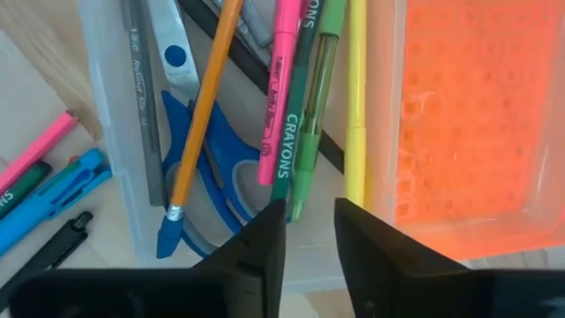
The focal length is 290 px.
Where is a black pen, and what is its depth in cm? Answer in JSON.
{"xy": [71, 235], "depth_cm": 16.1}
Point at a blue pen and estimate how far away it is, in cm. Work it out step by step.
Pixel: (85, 173)
Endpoints: (39, 188), (57, 213)
Size in pixels = √((57 − 39)² + (213 − 188)²) = 31 px
Actual size ≈ 1.6 cm
Distance from the camera = focal length × actual size / size in pixels = 290 × 1.6 / 31 = 15.0 cm
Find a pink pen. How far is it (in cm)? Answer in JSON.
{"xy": [291, 18], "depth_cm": 13.7}
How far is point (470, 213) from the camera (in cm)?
20.1
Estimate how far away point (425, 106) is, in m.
0.177
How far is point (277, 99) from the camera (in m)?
0.141
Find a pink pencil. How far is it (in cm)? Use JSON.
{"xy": [41, 145], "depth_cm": 14.8}
